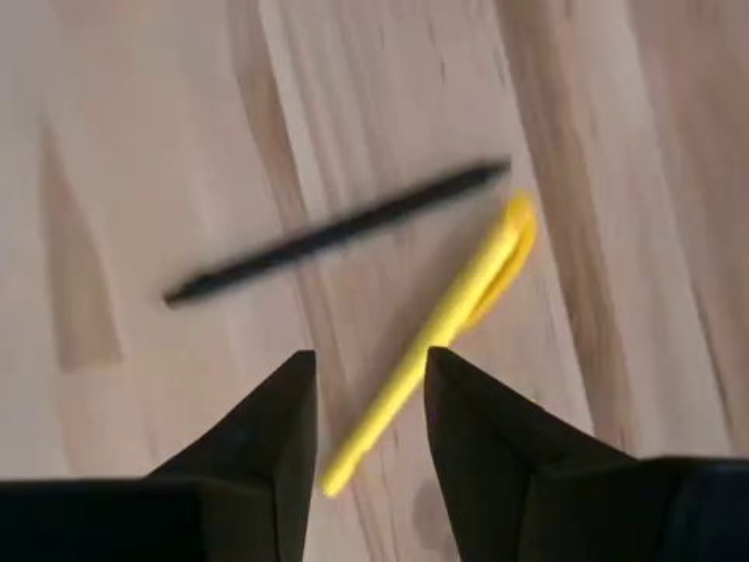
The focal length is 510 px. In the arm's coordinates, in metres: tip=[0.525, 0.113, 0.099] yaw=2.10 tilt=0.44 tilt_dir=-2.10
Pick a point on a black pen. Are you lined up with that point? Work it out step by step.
Black pen: pixel (334, 234)
Spot straight below the gripper: (400, 332)
Gap right in the image ≈ -0.025 m
Gap up in the image ≈ 0.039 m
Image right, in the arm's axes = (cos(yaw), sin(yaw)) = (cos(2.10), sin(2.10)) = (-0.505, 0.863)
Image up, in the arm's axes = (-sin(yaw), cos(yaw)) = (-0.863, -0.505)
Move = gap right × image right + gap up × image up = -0.025 × (-0.505, 0.863) + 0.039 × (-0.863, -0.505) = (-0.021, -0.041) m
Target = tip + move = (0.525, 0.113) + (-0.021, -0.041) = (0.504, 0.072) m
Distance to move = √((-0.021)² + (-0.041)²) = 0.046 m
Lined up (within 0.02 m)? 0.046 ≥ 0.02, so no
